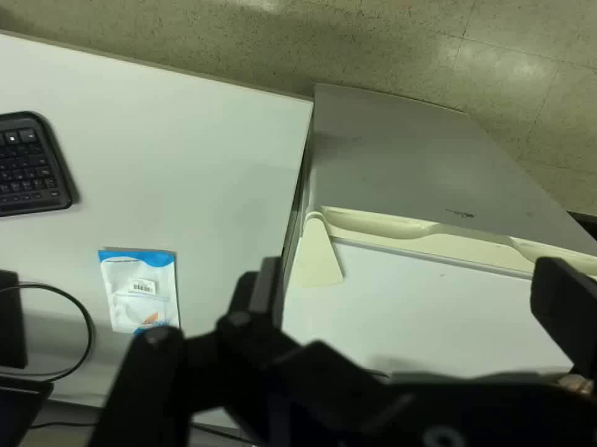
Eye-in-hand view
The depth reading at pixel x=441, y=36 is 138.3 cm.
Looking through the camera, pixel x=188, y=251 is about 94.3 cm away.
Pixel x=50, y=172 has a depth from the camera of 88.0 cm.
